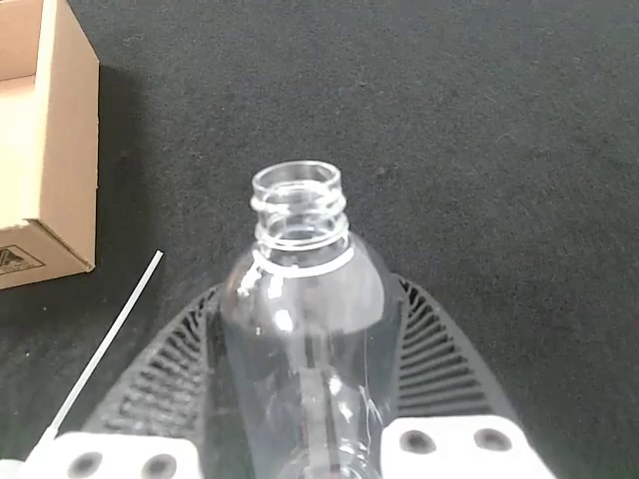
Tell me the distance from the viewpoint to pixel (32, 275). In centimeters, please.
21.6 cm
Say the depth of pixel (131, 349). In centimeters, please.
20.6 cm
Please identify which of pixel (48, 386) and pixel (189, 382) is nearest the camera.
Pixel (189, 382)
